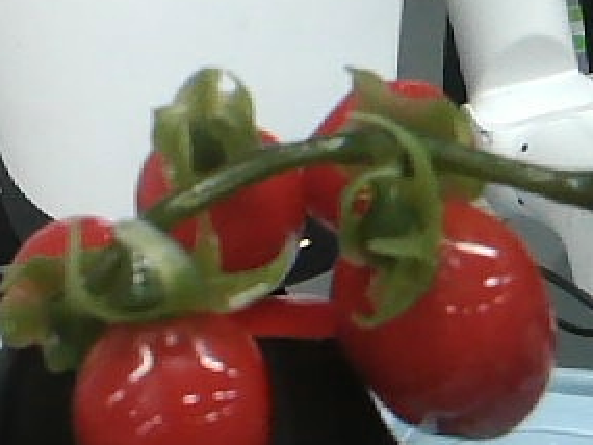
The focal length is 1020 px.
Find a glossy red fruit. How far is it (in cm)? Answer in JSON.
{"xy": [460, 360], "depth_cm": 9.7}
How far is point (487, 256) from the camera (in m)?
0.097
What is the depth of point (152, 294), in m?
0.092
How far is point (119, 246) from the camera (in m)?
0.095
